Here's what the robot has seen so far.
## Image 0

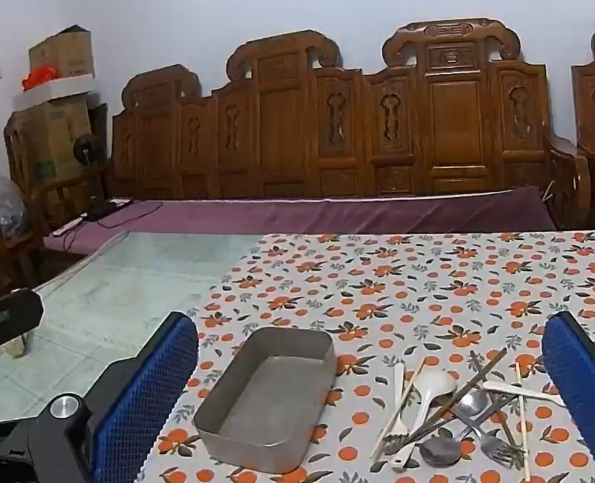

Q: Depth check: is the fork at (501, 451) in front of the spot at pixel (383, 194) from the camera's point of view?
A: Yes
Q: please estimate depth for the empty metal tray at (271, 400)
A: Roughly 53 cm
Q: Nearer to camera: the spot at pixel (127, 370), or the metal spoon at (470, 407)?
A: The spot at pixel (127, 370)
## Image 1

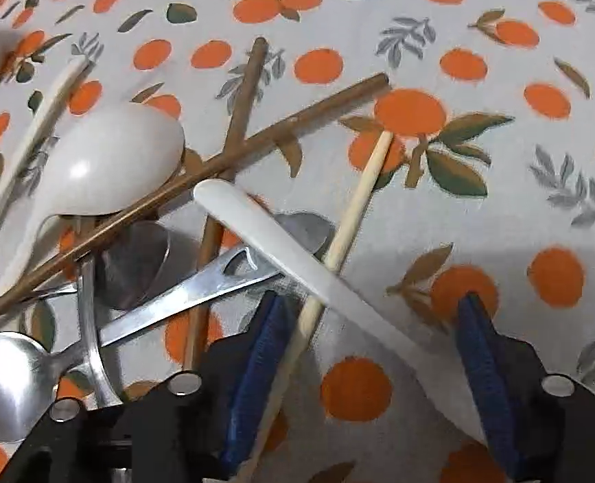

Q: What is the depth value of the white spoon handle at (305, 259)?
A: Roughly 13 cm
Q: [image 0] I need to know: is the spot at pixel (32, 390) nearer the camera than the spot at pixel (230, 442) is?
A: No
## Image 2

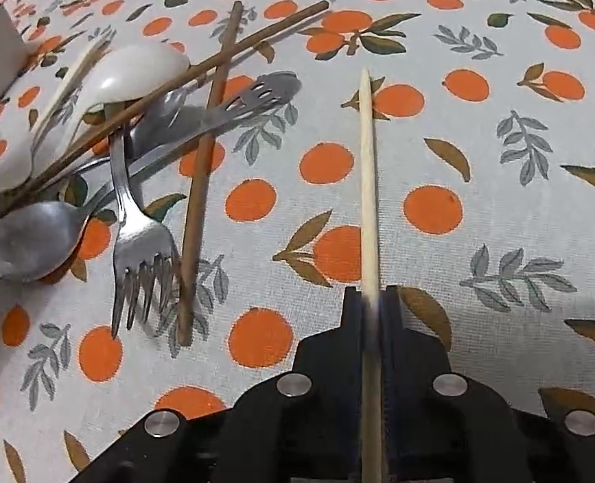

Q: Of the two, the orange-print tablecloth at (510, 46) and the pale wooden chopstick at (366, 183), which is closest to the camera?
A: The pale wooden chopstick
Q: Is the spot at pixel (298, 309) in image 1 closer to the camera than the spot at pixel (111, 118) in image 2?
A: Yes
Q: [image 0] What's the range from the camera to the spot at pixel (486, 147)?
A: Roughly 139 cm
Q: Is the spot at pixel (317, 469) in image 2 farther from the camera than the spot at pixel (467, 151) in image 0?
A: No
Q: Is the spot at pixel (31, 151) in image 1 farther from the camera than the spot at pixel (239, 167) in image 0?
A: No
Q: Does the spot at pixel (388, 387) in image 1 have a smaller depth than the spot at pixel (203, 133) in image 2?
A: Yes
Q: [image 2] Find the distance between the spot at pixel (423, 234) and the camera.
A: Roughly 14 cm
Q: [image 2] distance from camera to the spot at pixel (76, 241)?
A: Roughly 17 cm
